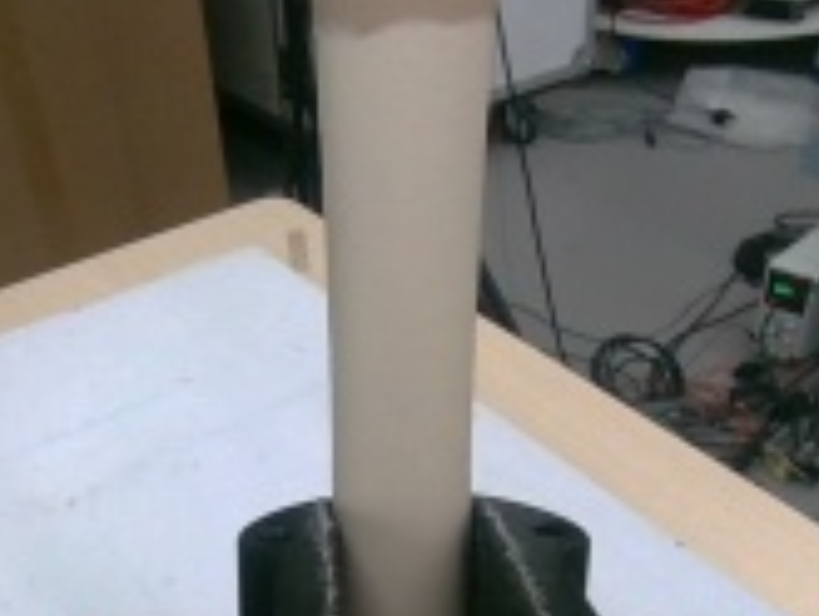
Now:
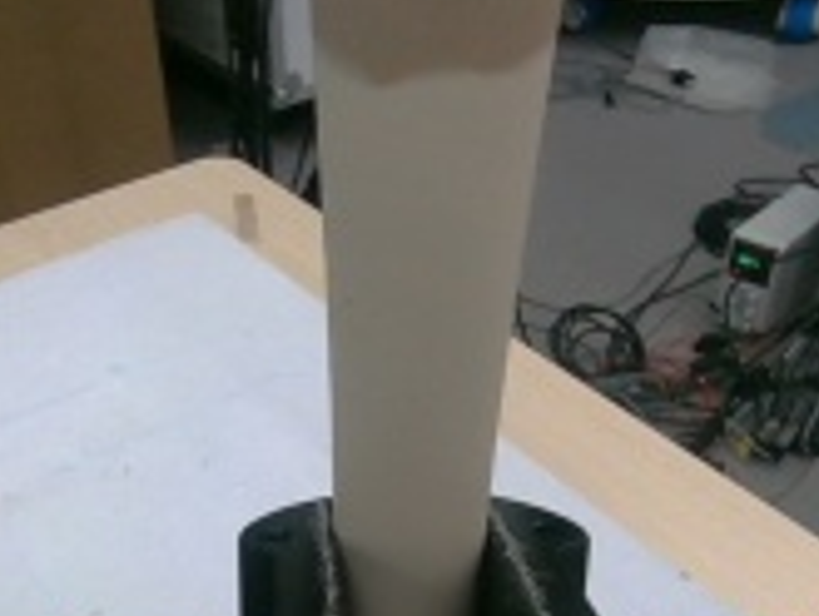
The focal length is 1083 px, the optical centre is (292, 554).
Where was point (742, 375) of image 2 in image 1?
[780, 399]
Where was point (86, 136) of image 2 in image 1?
[148, 184]
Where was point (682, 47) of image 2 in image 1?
[722, 87]
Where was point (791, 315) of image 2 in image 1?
out of view
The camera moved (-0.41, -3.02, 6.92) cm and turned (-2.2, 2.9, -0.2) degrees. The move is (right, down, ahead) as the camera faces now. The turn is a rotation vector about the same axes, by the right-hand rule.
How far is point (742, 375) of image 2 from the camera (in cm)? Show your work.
Match in image 1: (780, 399)
Lens distortion: small
Without the rotation = (780, 399) rotated by (2.2, -2.9, 0.2) degrees = (719, 362)
Shift in x = 719 - 742 = -23 px
Pixels from centre = 719 - 292 = 427 px
Depth = (focal length · move right - pixels from centre · move ahead) / shift = (1083 · (-0.41) - 427 · 6.92) / (-23) = (-444.03 - 2954.84) / (-23) = -3398.87 / (-23) = 147.8 cm
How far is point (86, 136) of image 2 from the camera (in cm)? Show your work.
Match in image 1: (148, 184)
Lens distortion: small
Without the rotation = (148, 184) rotated by (2.2, -2.9, 0.2) degrees = (91, 133)
Shift in x = 91 - 86 = 5 px, too small to triangulate
Depth by eye ≈ 195.7 cm
